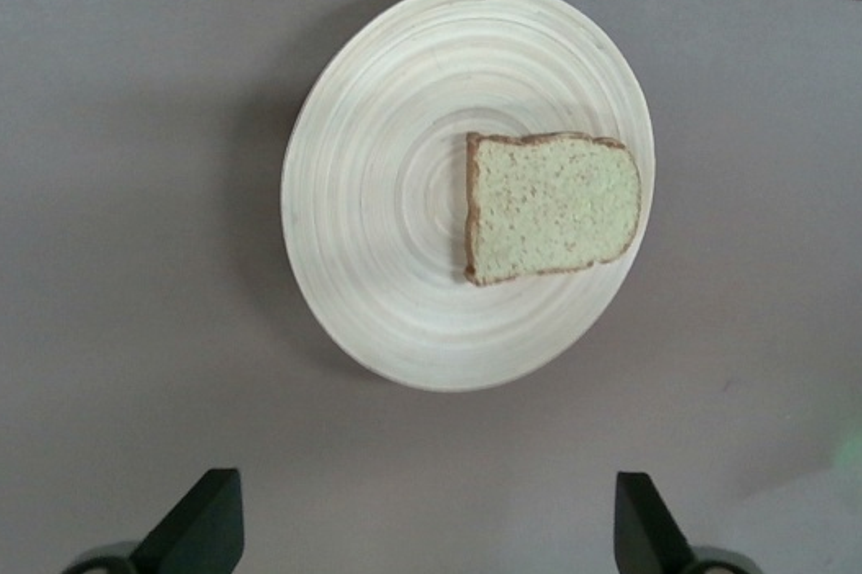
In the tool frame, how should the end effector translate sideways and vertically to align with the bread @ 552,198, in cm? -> The gripper should go 7.5 cm to the right and 8.9 cm up.
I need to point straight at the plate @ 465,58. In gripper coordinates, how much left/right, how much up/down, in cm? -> To line the gripper up with the plate @ 465,58 in its own frame, it should move 0.8 cm to the right and 18.7 cm up.
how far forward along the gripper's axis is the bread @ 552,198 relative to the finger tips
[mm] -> Approx. 344 mm.
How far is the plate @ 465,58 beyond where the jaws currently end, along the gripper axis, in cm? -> Around 30.1 cm forward.
